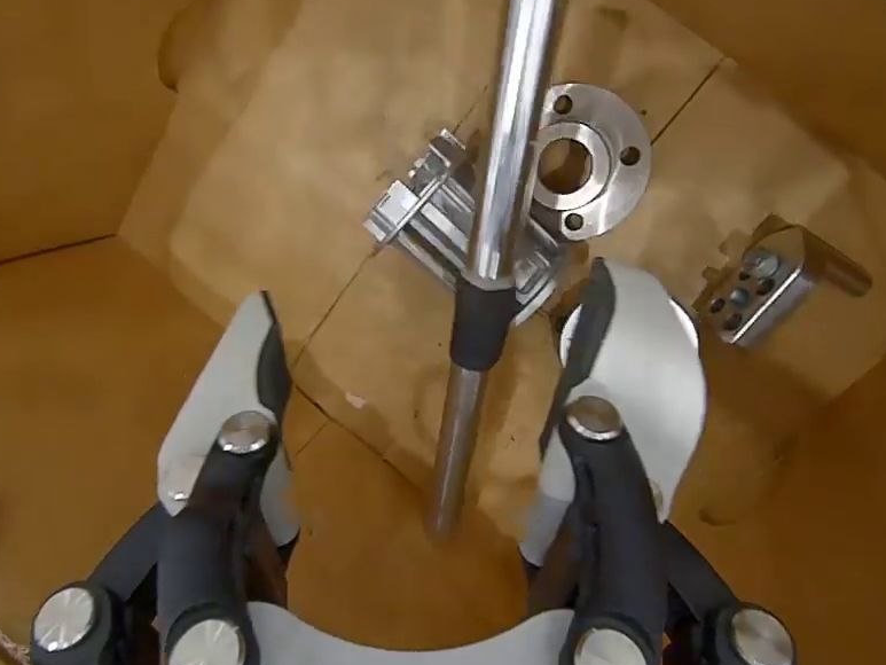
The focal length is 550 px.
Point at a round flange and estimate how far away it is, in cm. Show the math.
Location: (590, 116)
Edge pixels: (587, 238), (599, 87)
Apparent span = sqrt((599 - 587)**2 + (238 - 87)**2) = 151 px
Actual span ~ 5.1 cm
Depth = focal length * actual span / apparent span = 550 * 5.1 / 151 = 18.6 cm
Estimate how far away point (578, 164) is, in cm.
19.4
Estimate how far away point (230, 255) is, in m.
0.250
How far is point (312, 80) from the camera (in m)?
0.220
